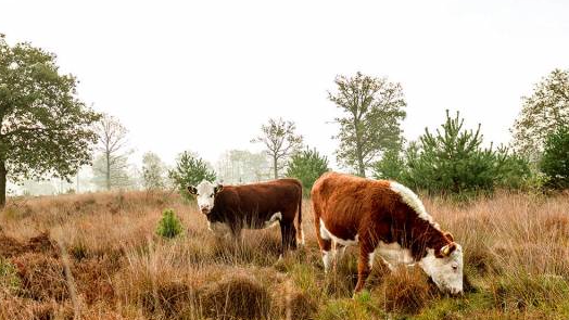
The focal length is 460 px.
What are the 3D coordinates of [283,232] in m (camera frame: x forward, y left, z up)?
(10.65, 0.06, -1.64)

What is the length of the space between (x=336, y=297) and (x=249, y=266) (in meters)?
1.99

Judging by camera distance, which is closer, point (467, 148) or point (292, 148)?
point (467, 148)

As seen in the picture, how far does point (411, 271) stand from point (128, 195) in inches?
870

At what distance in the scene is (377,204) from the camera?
6799 millimetres

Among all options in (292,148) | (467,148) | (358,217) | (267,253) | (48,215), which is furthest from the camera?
(292,148)

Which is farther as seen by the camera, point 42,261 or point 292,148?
point 292,148

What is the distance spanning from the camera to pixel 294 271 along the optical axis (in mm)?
7675

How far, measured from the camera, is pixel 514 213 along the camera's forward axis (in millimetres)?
9203

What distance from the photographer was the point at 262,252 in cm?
933

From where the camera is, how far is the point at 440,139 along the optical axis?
14.2 metres

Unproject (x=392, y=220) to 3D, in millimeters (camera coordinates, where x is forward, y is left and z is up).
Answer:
(6641, -1486, -835)

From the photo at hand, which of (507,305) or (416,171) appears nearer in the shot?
(507,305)

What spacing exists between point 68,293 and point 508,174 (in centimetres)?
1470

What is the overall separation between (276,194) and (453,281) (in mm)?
5319

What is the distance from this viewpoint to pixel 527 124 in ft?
129

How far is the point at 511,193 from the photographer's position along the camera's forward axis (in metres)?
14.1

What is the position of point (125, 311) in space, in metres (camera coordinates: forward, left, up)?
(4.56, 1.60, -1.51)

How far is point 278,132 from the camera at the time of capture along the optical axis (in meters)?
52.9

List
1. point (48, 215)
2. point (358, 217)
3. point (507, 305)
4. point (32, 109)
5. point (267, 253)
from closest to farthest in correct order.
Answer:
point (507, 305) < point (358, 217) < point (267, 253) < point (48, 215) < point (32, 109)

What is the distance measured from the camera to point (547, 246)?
656cm

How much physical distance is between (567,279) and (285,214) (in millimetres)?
6059

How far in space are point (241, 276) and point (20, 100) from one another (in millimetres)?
22120
